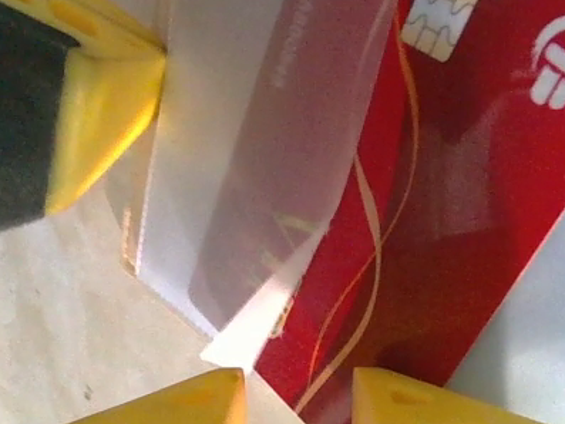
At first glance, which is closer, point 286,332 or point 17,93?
point 17,93

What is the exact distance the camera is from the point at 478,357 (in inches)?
3.21

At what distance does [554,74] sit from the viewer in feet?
0.22

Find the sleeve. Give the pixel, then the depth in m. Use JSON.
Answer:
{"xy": [239, 50], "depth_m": 0.107}

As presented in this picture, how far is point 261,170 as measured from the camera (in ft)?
0.35

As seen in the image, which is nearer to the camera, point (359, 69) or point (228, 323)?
point (359, 69)

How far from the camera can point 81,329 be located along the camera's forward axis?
0.582 feet

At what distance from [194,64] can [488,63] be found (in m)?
0.07

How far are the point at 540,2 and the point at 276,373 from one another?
0.08 meters

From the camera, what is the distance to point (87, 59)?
3.52 inches

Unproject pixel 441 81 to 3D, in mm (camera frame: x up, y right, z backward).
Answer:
(18, 22, -76)

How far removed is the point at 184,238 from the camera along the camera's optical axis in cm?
13.1

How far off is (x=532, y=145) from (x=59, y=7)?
0.273 ft

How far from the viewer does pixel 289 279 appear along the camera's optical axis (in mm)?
105

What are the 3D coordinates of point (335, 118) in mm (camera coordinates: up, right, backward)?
(15, 9, -92)

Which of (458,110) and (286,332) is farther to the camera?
(286,332)

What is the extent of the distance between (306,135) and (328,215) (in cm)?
1.4

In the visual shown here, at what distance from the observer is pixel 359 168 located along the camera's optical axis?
0.09m
